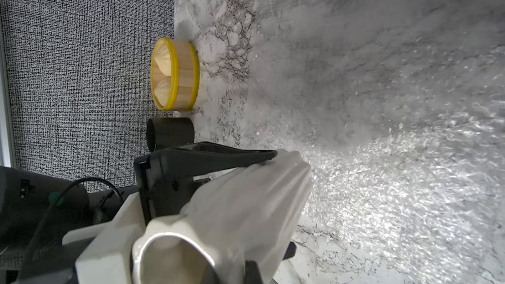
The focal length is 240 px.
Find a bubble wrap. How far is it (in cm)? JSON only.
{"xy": [416, 175], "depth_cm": 22.4}
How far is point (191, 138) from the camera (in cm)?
59.5
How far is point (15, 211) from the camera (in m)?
0.152
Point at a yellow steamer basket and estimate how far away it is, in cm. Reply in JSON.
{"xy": [174, 79], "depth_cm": 53.5}
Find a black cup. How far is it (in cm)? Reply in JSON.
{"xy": [169, 131], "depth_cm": 56.8}
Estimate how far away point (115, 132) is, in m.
0.692
